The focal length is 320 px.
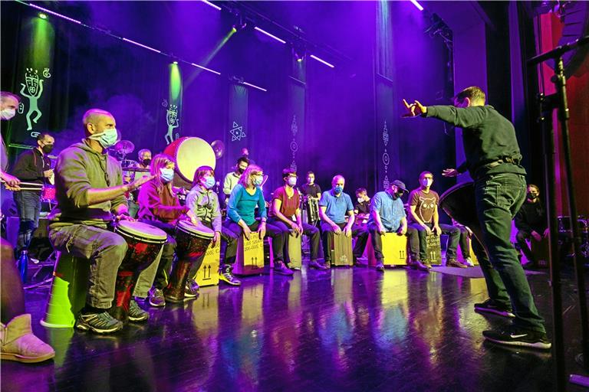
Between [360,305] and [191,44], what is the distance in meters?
9.16

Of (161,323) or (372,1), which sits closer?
(161,323)

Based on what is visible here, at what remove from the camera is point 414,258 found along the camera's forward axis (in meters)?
5.06

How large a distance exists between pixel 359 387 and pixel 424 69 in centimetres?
1048

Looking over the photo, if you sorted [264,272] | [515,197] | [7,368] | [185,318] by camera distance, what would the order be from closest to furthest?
[7,368]
[515,197]
[185,318]
[264,272]

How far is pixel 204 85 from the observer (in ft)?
32.3

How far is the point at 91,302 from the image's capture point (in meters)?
1.94

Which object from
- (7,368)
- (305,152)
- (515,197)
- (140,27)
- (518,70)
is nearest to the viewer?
(7,368)

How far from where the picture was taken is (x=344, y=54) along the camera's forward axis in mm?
10531

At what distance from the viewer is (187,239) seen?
2.78m

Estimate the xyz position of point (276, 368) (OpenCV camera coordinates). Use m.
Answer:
(-0.08, 0.76, 1.42)

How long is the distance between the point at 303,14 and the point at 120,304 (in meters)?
8.84

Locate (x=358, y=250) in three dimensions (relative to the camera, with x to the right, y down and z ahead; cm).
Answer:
(111, 95, 557)

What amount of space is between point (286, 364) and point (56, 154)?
7.19 meters

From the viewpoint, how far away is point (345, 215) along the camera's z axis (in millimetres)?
5547

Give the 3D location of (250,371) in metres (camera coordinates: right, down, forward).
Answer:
(-0.19, 0.76, 1.38)

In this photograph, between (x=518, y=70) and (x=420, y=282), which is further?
(x=518, y=70)

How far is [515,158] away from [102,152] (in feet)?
8.80

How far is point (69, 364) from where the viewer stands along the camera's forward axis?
1467 millimetres

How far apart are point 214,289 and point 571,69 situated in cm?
663

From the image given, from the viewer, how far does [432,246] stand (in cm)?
522

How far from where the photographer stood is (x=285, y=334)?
1.89m

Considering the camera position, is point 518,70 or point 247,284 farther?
point 518,70
